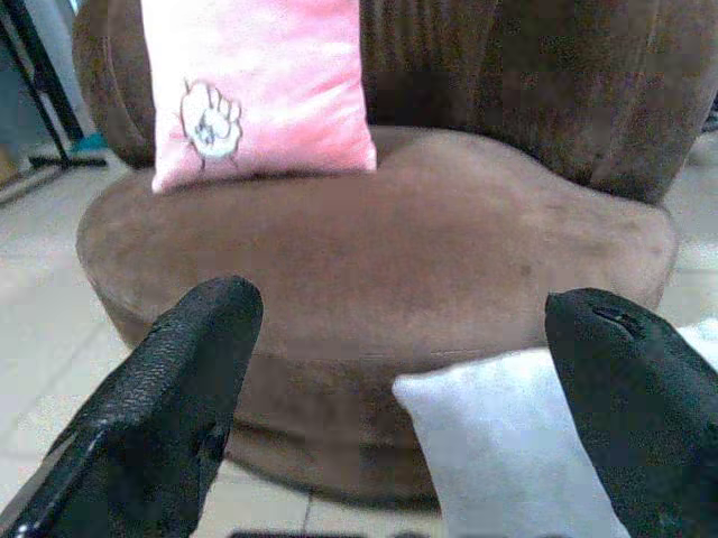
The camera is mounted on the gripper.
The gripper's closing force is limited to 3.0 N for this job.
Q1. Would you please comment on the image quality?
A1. The image is rather soft and grainy, with bright, washed-out areas near the sides.

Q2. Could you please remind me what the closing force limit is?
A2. 3.0 N

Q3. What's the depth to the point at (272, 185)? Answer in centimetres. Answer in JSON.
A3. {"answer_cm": 54.2}

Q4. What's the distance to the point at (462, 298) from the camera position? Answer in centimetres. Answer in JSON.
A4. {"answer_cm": 40.5}

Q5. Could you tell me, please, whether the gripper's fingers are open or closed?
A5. Open, spread apart

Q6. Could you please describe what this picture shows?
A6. A brown upholstered seat stands on a tiled floor with a pink pillow on it and a white pillow in front, while two dark gripper fingers reach in from the bottom corners.

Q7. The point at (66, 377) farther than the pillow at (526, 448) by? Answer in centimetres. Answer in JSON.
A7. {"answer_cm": 52.5}

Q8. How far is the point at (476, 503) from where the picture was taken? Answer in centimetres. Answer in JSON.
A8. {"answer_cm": 35.8}

